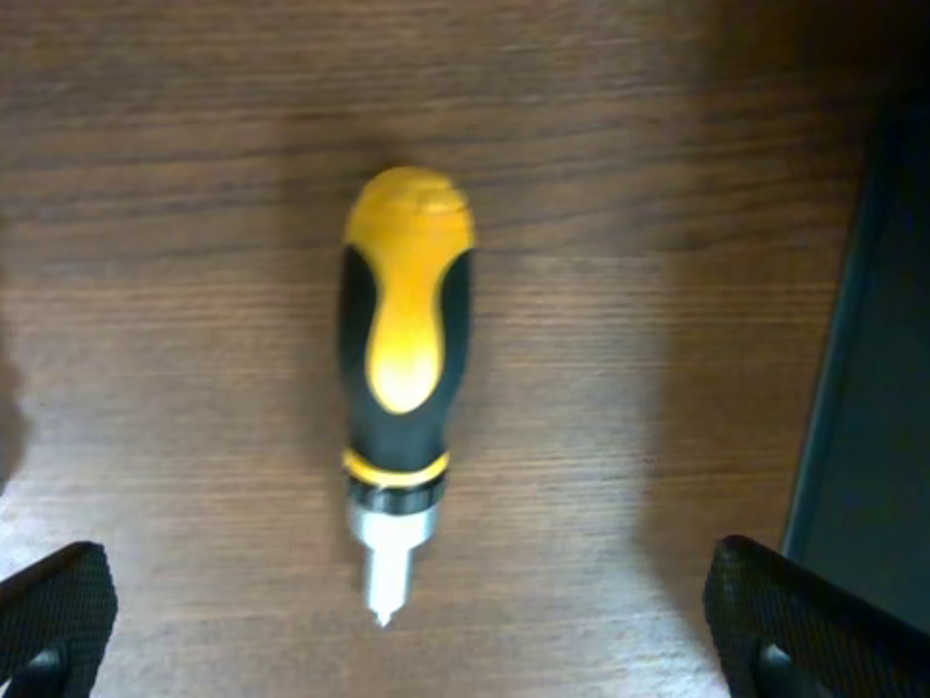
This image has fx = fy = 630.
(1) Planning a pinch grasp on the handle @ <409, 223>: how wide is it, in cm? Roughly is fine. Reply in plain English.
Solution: Looks like 3cm.
